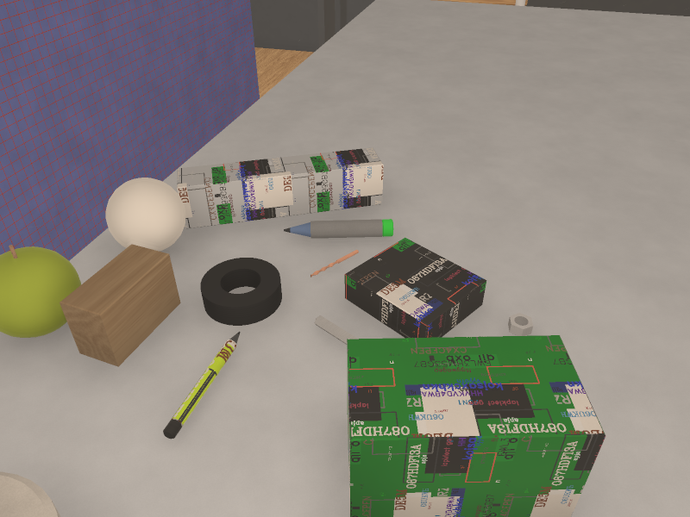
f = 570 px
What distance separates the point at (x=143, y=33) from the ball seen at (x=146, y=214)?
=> I get 74.6 cm.
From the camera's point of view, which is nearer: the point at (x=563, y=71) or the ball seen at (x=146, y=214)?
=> The nearer one is the ball seen at (x=146, y=214).
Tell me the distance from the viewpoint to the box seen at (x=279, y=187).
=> Roughly 54.3 cm.
